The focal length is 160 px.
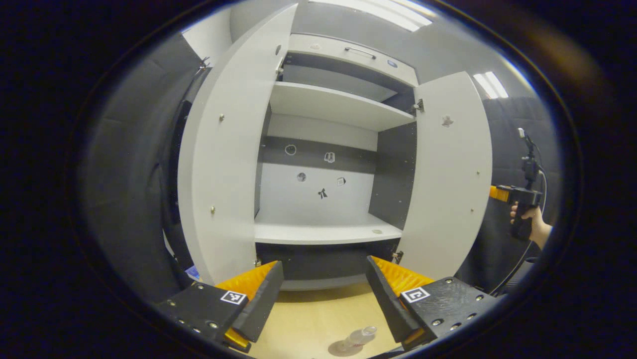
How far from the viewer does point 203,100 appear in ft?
0.28

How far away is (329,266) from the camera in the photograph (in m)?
0.55

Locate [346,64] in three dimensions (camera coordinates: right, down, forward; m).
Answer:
(0.095, -0.443, 0.385)

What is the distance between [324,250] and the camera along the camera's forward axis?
67.7 centimetres

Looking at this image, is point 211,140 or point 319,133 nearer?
point 211,140

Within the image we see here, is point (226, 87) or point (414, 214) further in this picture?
point (414, 214)

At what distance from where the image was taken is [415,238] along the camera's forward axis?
1.338 feet

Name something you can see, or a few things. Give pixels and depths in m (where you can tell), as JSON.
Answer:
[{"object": "pale wood table", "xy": [314, 319]}, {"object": "round grey coaster", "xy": [341, 348]}, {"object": "cabinet", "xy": [323, 149], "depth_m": 0.658}, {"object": "slim handle", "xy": [362, 52]}, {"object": "bottle", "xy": [359, 338]}]

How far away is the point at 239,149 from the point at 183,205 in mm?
134

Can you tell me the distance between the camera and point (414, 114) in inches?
17.73

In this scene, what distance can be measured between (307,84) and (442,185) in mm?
659

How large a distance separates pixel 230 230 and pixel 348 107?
0.51 metres

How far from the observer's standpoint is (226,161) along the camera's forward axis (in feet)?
0.53

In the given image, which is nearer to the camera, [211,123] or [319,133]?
[211,123]

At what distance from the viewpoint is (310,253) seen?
640 millimetres

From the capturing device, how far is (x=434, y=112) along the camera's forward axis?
1.166ft

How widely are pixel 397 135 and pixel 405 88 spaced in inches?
9.12

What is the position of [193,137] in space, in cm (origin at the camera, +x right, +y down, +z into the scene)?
(-9.2, -3.7, 8.7)
